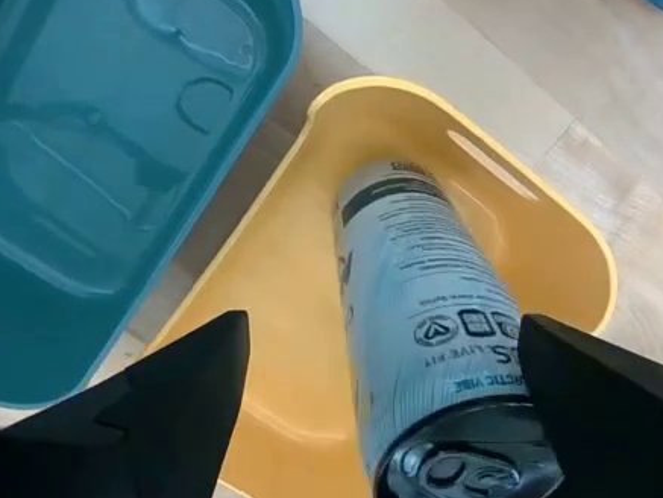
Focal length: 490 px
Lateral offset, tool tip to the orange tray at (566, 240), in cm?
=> right 8.1
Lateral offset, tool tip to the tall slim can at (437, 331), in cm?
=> right 1.3
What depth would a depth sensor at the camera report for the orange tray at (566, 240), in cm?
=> 20.0
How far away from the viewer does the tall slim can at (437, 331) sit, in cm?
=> 11.9
